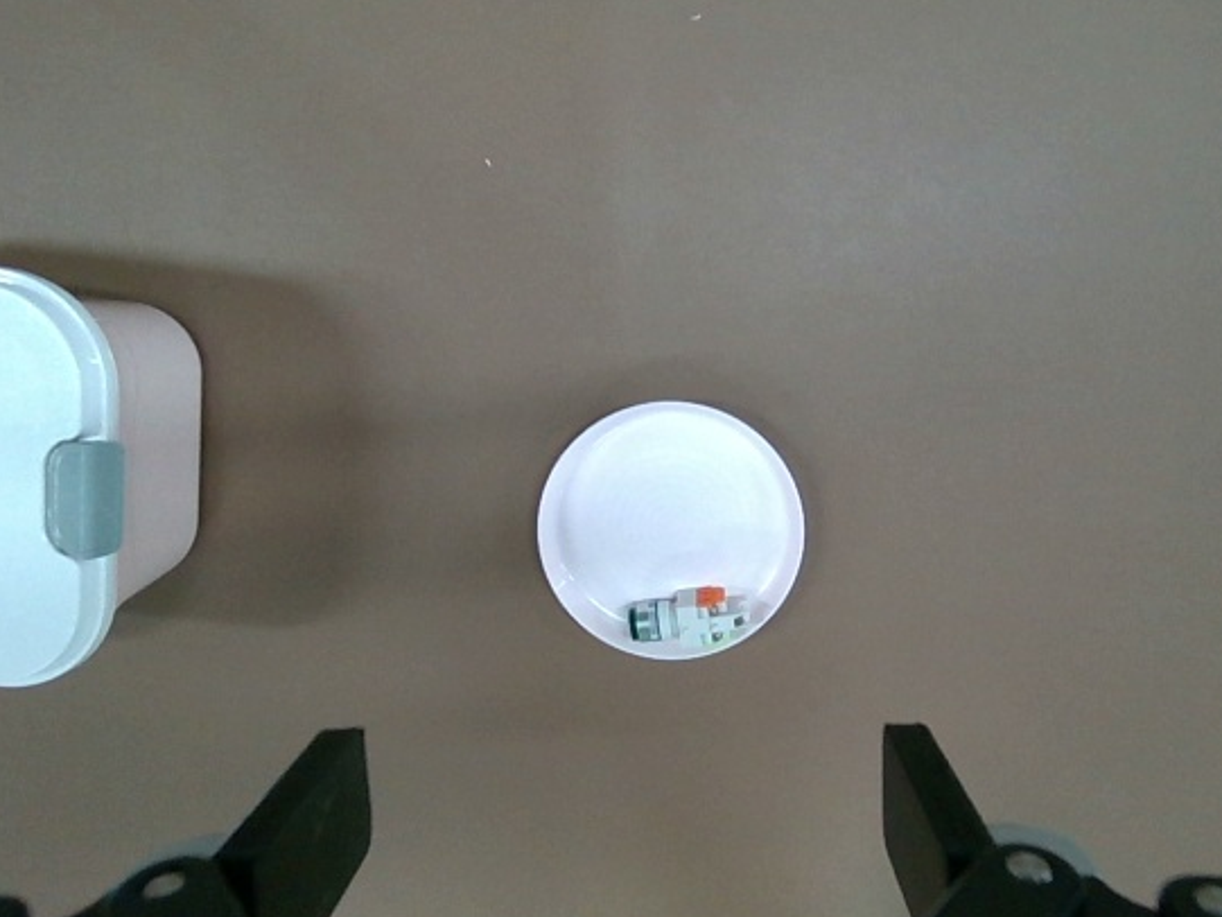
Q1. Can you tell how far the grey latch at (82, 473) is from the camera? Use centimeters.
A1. 46.8

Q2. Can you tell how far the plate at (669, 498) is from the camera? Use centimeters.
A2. 61.9

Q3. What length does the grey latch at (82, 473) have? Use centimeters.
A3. 6.5

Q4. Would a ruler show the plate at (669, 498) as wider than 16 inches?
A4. nope

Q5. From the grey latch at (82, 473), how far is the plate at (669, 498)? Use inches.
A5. 13.8

